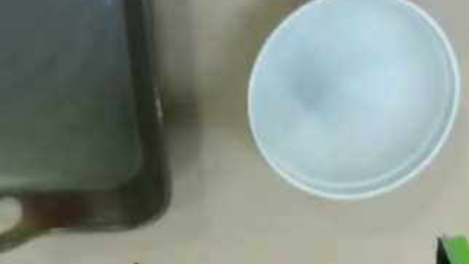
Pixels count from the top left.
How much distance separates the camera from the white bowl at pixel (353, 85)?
around 0.301 m
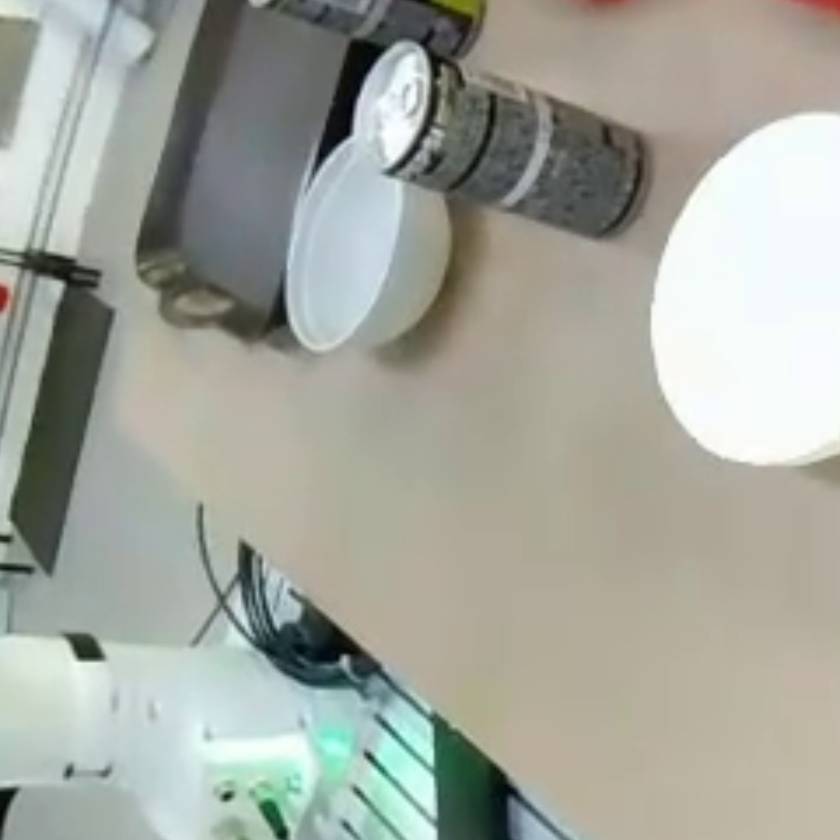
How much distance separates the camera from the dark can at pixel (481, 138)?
around 0.458 m
